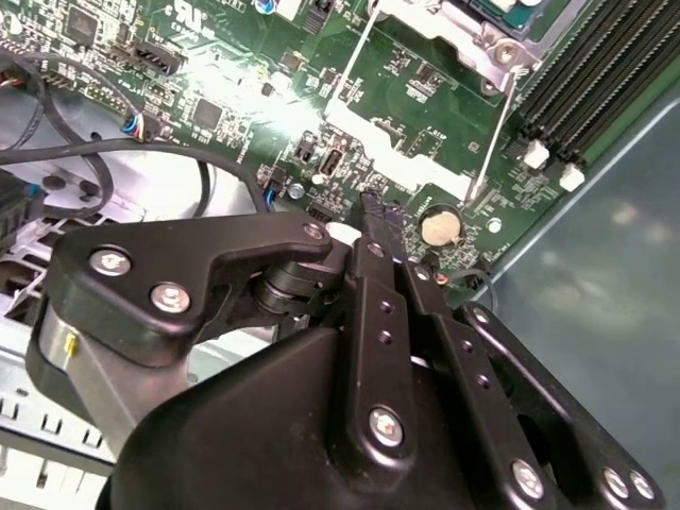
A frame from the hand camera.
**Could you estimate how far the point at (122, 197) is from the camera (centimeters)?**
In camera coordinates, the point at (122, 197) has a depth of 23.2 centimeters.

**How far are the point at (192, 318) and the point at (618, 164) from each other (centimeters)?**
Going straight from the point at (192, 318) to the point at (618, 164) covers 19.1 centimeters.

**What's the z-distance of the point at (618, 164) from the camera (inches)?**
The distance between the lens and the point at (618, 164) is 7.1 inches.

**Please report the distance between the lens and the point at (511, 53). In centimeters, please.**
The camera is separated from the point at (511, 53) by 16.4 centimeters.

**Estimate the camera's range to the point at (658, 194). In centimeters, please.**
The point at (658, 194) is at a depth of 15.8 centimeters.

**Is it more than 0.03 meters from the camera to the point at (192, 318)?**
Yep.

